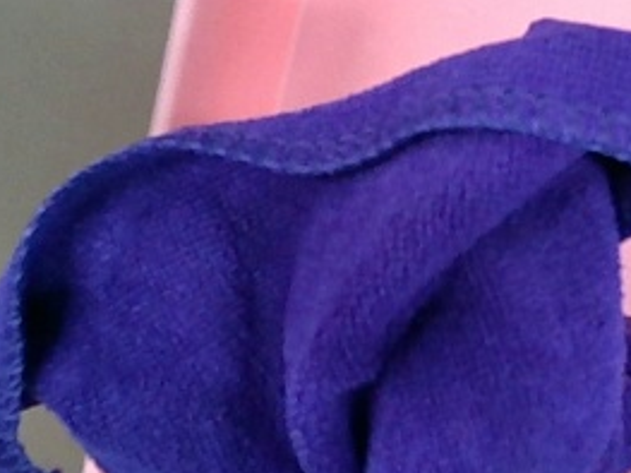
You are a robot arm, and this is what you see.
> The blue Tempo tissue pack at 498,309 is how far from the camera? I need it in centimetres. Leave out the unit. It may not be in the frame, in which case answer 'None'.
None
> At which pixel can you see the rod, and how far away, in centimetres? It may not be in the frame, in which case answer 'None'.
None
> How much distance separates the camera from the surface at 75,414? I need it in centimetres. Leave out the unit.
15.8
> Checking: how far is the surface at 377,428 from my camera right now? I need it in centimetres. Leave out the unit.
13.2
